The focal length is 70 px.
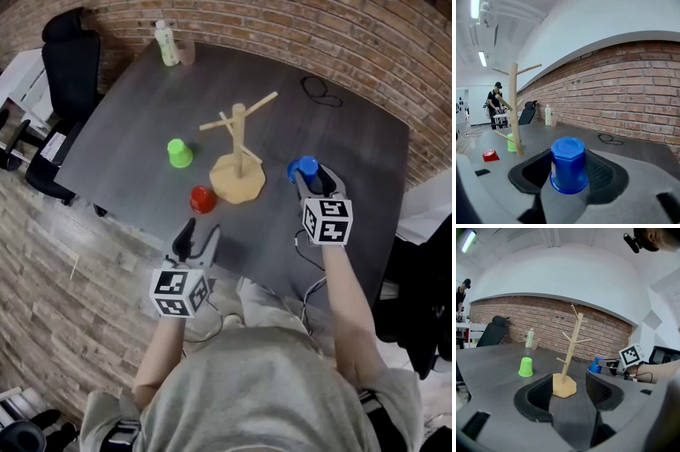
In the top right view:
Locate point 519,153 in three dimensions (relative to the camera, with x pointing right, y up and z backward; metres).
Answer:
(-0.147, -0.127, -0.181)

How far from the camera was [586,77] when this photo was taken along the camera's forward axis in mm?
625

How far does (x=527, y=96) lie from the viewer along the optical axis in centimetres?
174.8

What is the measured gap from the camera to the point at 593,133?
0.559 m

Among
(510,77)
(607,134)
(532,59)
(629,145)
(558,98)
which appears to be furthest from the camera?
(532,59)

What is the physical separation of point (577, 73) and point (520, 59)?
239.7cm

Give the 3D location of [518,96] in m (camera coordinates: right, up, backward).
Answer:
(-1.987, 0.620, -2.602)

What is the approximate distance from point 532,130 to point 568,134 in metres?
0.329

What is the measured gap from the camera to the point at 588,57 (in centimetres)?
58.3

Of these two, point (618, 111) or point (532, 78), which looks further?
point (532, 78)

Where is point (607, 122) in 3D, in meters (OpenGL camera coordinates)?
(0.307, -0.079, -0.528)

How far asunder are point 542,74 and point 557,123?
762 millimetres

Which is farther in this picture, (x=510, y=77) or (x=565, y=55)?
(x=565, y=55)

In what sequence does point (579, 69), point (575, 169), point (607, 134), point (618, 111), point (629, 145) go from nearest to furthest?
point (575, 169), point (629, 145), point (618, 111), point (607, 134), point (579, 69)

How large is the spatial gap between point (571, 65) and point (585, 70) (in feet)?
0.612

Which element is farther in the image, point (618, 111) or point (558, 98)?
point (558, 98)

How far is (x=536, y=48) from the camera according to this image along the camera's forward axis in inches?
40.23

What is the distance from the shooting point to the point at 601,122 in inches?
22.18

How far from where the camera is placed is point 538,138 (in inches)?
18.34

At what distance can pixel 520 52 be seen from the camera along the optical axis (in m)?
2.105

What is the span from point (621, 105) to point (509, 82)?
60.9cm

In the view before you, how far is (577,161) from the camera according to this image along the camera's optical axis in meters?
0.085

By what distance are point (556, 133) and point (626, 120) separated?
0.529m
